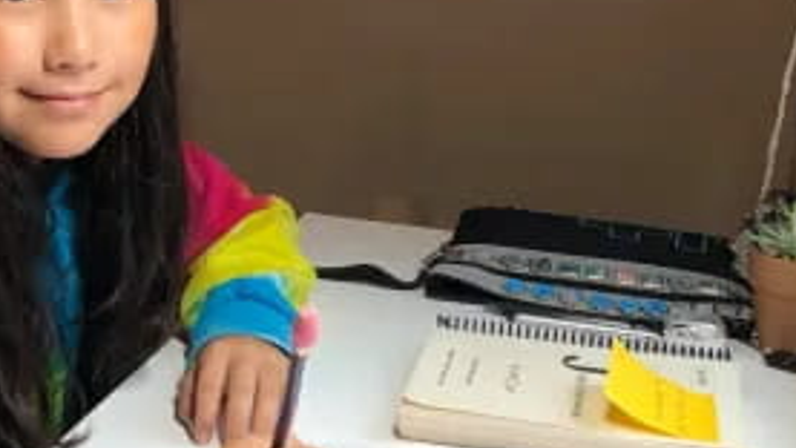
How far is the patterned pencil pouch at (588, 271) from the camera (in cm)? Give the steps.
Endpoints: (427, 261), (752, 307)
Actual size ≈ 31.0 cm
Apparent size = sqrt((752 - 427)^2 + (307 - 261)^2) = 328 px
Focal length ≈ 1450 px
Distance = focal length * actual size / apparent size = 1450 * 31.0 / 328 = 137.0 cm
